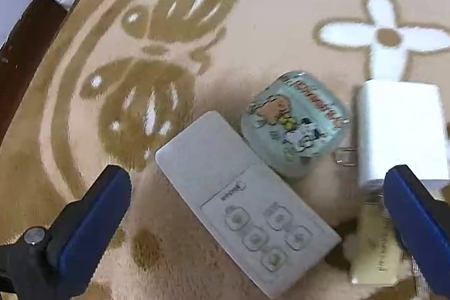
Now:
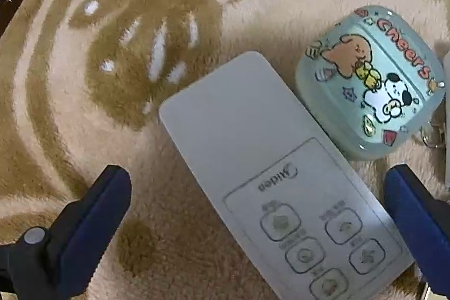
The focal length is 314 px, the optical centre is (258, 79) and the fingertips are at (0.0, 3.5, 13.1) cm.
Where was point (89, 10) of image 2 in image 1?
[95, 83]
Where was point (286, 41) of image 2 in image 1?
[237, 101]
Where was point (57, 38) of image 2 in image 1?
[71, 105]
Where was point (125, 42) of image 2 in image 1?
[126, 107]
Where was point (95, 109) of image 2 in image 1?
[108, 157]
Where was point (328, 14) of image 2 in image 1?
[267, 78]
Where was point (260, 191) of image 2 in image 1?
[223, 200]
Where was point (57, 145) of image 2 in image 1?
[81, 185]
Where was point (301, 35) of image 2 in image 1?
[248, 95]
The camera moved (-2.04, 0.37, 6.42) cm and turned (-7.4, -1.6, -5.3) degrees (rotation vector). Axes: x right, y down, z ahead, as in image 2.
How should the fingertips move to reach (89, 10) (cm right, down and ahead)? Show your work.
Same point in image 1: (95, 83)
Lens distortion: significant, but it mostly cancels in the depth
Corrected for the turn = (95, 83) rotated by (7.4, 1.6, 5.3) degrees = (107, 28)
Shift in x = 107 - 89 = 18 px
Pixels from centre = 107 - 258 = -151 px
Depth = (focal length * move right - pixels from centre * move ahead) / shift = (314 * (-2.04) - (-151) * 6.42) / 18 = (-640.56 - (-969.42)) / 18 = 328.86 / 18 = 18.3 cm
Right of the camera: about -11.2 cm
Down from the camera: about -4.5 cm
From the fingertips = (right, down, depth) - fingertips = (-11.2, -4.5, 18.3) - (0.0, 3.5, 13.1) = (-11.2, -8.0, 5.2) cm
If I closed now, would that point be between the fingertips? no
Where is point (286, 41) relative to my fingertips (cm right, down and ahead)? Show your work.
Same point in image 1: (237, 101)
Lens distortion: small
Corrected for the turn = (237, 101) rotated by (7.4, 1.6, 5.3) degrees = (246, 59)
Shift in x = 246 - 286 = -40 px
Pixels from centre = 246 - 258 = -12 px
Depth = (focal length * move right - pixels from centre * move ahead) / shift = (314 * (-2.04) - (-12) * 6.42) / (-40) = (-640.56 - (-77.04)) / (-40) = -563.52 / (-40) = 14.1 cm
Right of the camera = (x - centre x) * depth / focal length = (286 - 258) * 14.1 / 314 = 1.3 cm
Down from the camera = (y - centre y) * depth / focal length = (41 - 79) * 14.1 / 314 = -1.7 cm
From the fingertips = (right, down, depth) - fingertips = (1.3, -1.7, 14.1) - (0.0, 3.5, 13.1) = (1.3, -5.2, 1.0) cm
If I closed now, would that point be between the fingertips? no
